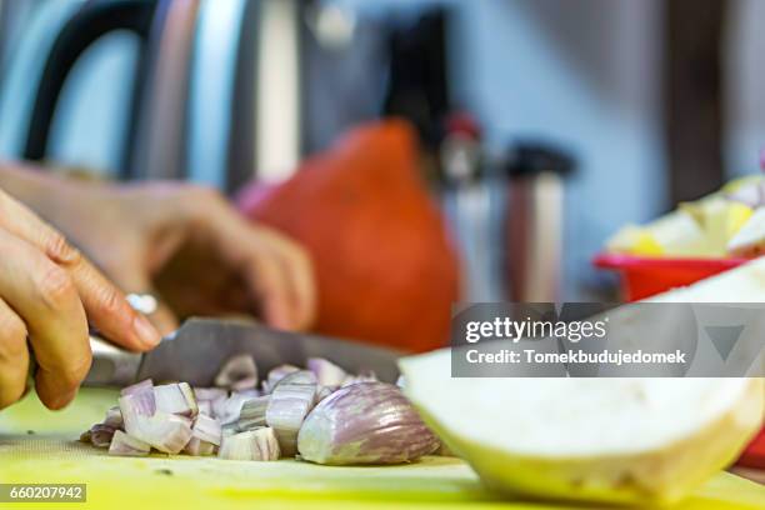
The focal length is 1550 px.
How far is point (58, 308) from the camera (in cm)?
62.5
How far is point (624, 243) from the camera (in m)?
0.745
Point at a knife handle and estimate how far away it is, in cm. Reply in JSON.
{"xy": [111, 364], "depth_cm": 69.9}
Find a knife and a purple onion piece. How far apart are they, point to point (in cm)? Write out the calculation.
Knife: at (221, 345), depth ≈ 73.9 cm
Purple onion piece: at (365, 428), depth ≈ 62.6 cm
Offset in the image plane ≈ 7.5 cm
Depth offset = 73.9 - 62.6 = 11.3 cm
Total distance = √(offset in the image plane² + depth offset²) = √(7.5² + 11.3²) = 13.6 cm
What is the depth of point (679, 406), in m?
0.534
